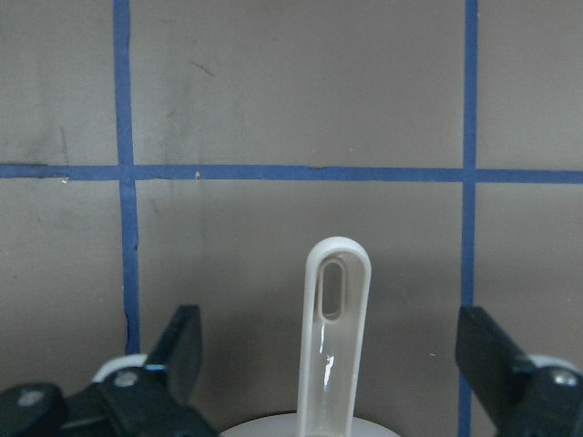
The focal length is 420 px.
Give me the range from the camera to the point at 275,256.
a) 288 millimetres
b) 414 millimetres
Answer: a
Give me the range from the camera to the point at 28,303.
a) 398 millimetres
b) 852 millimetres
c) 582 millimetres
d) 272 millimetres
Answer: d
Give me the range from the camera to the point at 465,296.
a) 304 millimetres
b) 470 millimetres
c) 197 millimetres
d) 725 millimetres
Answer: a
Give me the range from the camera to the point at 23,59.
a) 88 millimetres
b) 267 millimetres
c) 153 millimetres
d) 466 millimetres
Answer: b
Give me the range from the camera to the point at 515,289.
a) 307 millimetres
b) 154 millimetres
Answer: a
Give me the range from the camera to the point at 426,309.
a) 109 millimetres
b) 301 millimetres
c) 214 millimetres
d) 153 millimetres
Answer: b
